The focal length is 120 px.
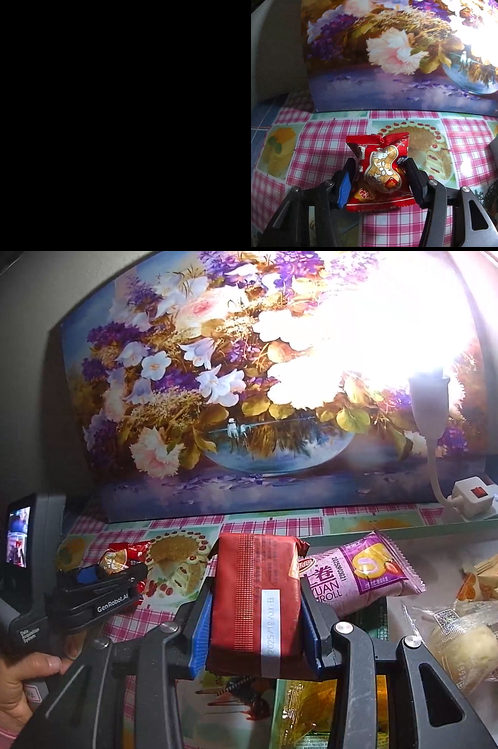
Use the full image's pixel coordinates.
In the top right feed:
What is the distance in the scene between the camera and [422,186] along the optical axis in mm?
68

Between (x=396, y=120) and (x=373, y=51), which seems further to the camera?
(x=396, y=120)

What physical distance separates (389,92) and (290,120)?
0.721ft

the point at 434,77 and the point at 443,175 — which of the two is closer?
the point at 443,175

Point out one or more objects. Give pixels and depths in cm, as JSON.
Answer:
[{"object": "glossy red peanut packet", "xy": [382, 169], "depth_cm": 9.1}]

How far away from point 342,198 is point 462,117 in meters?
0.233

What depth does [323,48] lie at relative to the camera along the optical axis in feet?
0.478

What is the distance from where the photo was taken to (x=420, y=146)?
152 millimetres

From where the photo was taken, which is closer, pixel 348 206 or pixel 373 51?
pixel 348 206

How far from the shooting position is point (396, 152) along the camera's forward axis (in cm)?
10.2

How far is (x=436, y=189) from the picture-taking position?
61mm

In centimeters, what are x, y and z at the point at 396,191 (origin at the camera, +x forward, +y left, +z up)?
(8.8, -1.9, -5.9)

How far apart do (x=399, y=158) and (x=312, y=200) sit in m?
0.082

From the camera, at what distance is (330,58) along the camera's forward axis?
156 mm

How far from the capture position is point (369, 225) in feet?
0.304

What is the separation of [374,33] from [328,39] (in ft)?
0.235

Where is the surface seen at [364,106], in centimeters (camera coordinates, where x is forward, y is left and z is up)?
(20.1, 1.7, 3.0)

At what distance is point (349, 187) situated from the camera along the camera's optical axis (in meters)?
0.086
